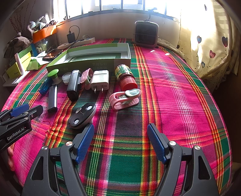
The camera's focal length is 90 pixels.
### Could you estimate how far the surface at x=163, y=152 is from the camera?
63 mm

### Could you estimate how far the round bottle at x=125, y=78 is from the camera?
152 mm

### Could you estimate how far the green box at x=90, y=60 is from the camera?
190 mm

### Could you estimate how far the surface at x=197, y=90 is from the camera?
177 mm

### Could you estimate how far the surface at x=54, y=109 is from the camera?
137 mm

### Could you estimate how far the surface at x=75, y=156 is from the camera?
61 mm

